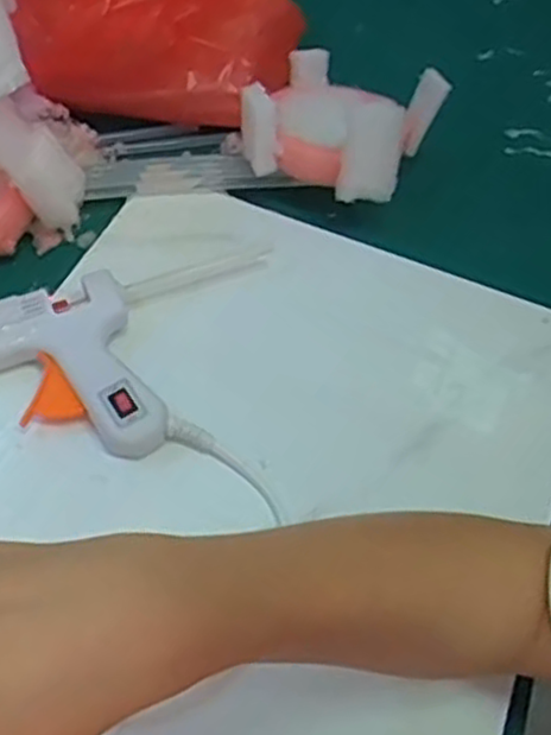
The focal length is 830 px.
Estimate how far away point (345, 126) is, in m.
0.509
